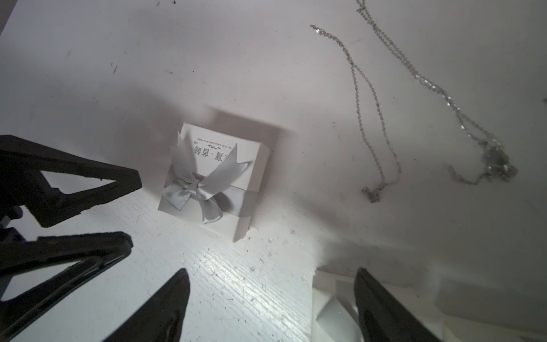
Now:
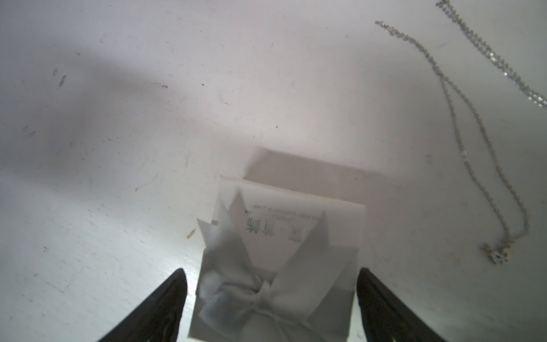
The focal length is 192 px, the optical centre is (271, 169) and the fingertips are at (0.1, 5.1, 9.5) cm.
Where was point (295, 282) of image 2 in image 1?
[212, 181]
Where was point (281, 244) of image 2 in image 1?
[211, 161]
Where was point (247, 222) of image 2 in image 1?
[194, 148]
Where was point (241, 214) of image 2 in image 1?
[191, 143]
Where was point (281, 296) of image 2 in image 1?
[203, 187]
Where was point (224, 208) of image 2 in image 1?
[181, 139]
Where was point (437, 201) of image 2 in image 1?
[335, 155]
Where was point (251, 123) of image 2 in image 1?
[219, 96]
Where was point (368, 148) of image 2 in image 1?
[292, 115]
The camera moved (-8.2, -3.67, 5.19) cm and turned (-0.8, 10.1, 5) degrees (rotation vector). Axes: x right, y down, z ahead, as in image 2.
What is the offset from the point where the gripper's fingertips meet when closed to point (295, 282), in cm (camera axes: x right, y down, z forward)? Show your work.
In image 1: (212, 181)
Lens distortion: small
Without the rotation = (212, 181) rotated by (0.8, -10.1, -5) degrees = (174, 186)
Parallax in x = 174 − 295 = -121 px
Pixels from centre = 174 − 271 = -97 px
Depth = (focal length × move right − pixels from centre × move ahead) ÷ parallax = (192 × (-8.2) − (-97) × 5.19) ÷ (-121) = (-1574.4 − (-503.43)) ÷ (-121) = -1070.97 ÷ (-121) = 8.9 cm
Right of the camera ≈ 1.1 cm
Down from the camera ≈ 4.9 cm
Offset = (right, down, depth) − fingertips = (1.1, 4.9, 8.9) − (0.1, 5.1, 9.5) = (1.0, -0.2, -0.6) cm
Between the fingers? yes
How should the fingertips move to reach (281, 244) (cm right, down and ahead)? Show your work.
In image 1: (211, 161)
Lens distortion: small
Without the rotation = (211, 161) rotated by (0.8, -10.1, -5) degrees = (171, 165)
Parallax in x = 171 − 281 = -110 px
Pixels from centre = 171 − 271 = -100 px
Depth = (focal length × move right − pixels from centre × move ahead) ÷ parallax = (192 × (-8.2) − (-100) × 5.19) ÷ (-110) = (-1574.4 − (-519)) ÷ (-110) = -1055.4 ÷ (-110) = 9.6 cm
Right of the camera ≈ 0.5 cm
Down from the camera ≈ 3.5 cm
Offset = (right, down, depth) − fingertips = (0.5, 3.5, 9.6) − (0.1, 5.1, 9.5) = (0.4, -1.6, 0.1) cm
Between the fingers? maybe
